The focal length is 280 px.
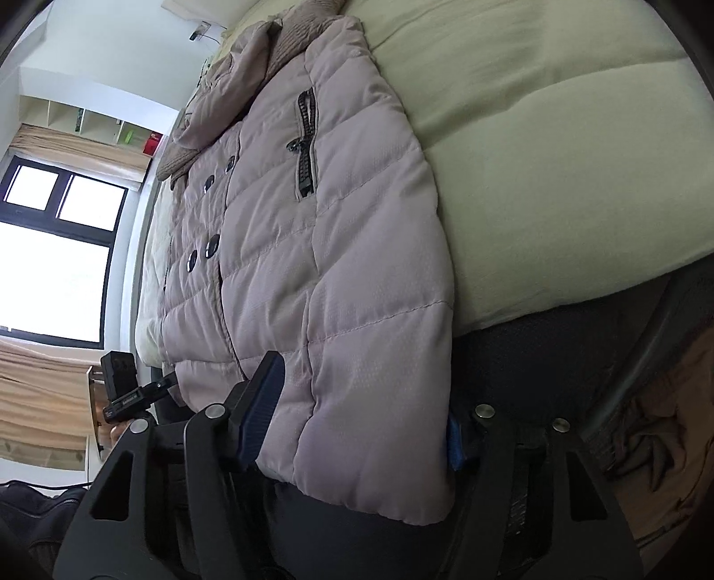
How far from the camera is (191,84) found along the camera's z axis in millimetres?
1541

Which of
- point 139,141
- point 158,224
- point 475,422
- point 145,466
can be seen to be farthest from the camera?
point 139,141

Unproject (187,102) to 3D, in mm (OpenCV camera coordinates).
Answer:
(-1300, -1497, 1567)

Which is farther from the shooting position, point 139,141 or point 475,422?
point 139,141

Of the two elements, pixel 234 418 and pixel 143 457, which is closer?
pixel 143 457

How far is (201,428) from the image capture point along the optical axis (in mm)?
70

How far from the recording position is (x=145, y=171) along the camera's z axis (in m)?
1.894

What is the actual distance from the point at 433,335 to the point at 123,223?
282.9cm

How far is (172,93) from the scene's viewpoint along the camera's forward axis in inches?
57.05

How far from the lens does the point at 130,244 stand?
1.639m

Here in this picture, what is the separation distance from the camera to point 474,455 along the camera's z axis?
6.5cm

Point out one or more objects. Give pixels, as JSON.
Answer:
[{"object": "beige quilt", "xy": [558, 147]}, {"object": "window", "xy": [52, 250]}]

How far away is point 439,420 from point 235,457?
7.2 centimetres

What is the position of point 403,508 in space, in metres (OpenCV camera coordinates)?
(0.023, 0.092, 0.085)

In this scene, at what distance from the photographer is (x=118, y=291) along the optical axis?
1741 millimetres

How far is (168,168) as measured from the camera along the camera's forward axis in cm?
46.1

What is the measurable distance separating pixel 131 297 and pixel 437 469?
1.641 meters
